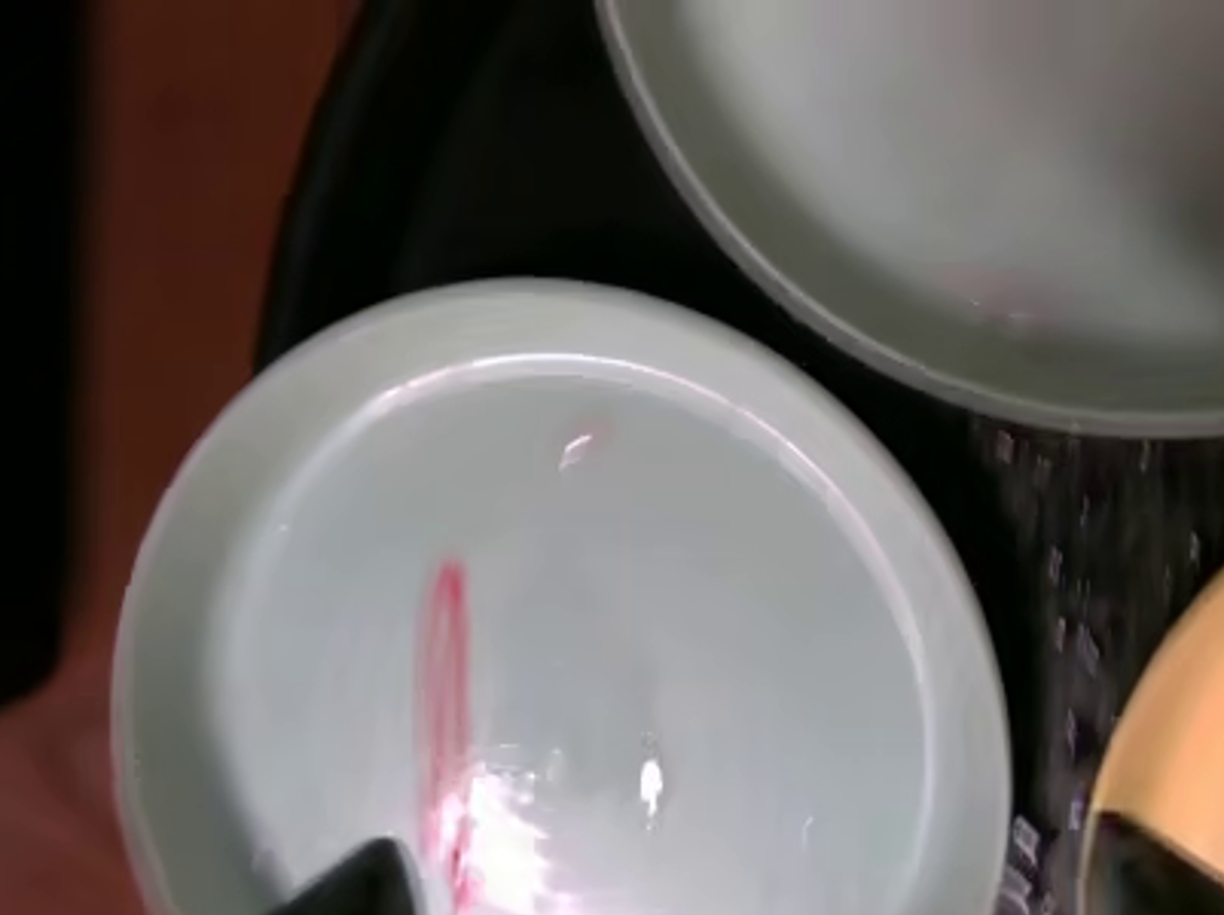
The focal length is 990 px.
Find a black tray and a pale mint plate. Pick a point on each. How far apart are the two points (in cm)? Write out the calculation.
Black tray: at (480, 172), depth: about 20.9 cm
Pale mint plate: at (550, 626), depth: about 21.3 cm
Gap in the image plane: about 9.8 cm
Depth gap = 21.3 - 20.9 = 0.4 cm
Distance = sqrt(gap in the image plane^2 + depth gap^2) = sqrt(9.8^2 + 0.4^2) = 9.8 cm
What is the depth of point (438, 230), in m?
0.215
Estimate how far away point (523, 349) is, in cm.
19.5
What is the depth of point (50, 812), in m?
0.294
